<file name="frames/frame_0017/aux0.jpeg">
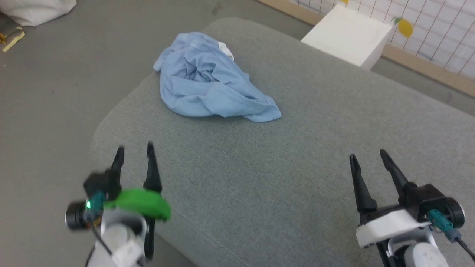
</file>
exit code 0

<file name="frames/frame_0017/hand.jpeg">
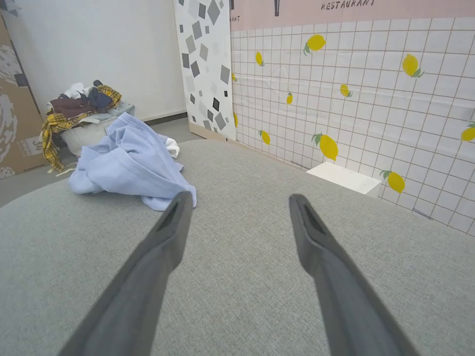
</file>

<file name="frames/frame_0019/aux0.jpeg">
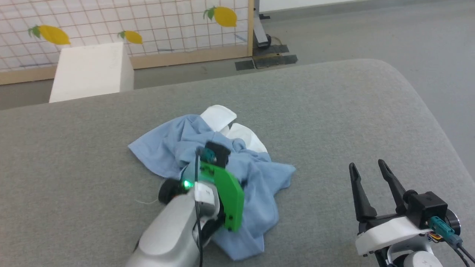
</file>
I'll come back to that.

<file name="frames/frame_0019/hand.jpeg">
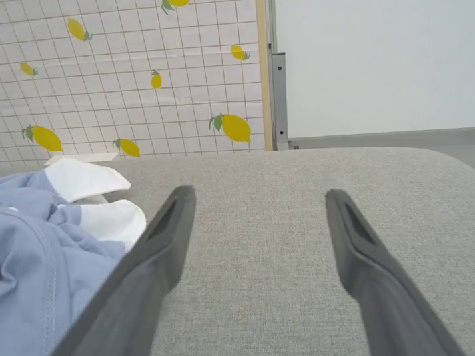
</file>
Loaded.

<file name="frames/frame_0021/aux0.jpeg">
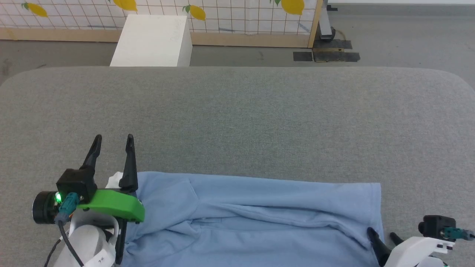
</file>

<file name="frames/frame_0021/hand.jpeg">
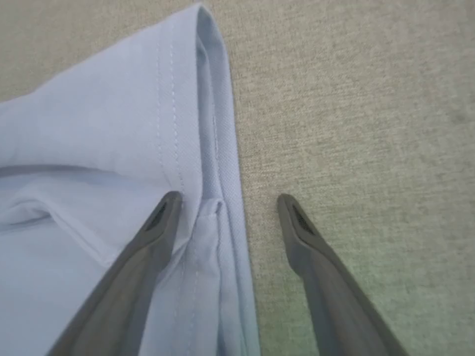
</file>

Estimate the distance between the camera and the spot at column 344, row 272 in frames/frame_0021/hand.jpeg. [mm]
71 millimetres.

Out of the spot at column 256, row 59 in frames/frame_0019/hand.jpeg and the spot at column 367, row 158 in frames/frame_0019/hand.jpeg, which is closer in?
The spot at column 367, row 158 in frames/frame_0019/hand.jpeg.

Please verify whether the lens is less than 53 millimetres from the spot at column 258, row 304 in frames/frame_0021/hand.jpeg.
No.

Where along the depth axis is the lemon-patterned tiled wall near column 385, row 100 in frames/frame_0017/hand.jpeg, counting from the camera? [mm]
677 millimetres.

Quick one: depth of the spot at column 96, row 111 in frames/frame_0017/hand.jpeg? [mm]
1233 millimetres.

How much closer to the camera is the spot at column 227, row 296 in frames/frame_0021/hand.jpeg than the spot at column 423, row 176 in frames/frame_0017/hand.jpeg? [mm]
569 millimetres.

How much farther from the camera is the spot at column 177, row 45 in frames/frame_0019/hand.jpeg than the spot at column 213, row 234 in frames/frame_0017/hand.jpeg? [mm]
488 millimetres.

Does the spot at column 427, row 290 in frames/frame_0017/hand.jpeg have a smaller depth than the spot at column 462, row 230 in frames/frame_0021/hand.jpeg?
No.

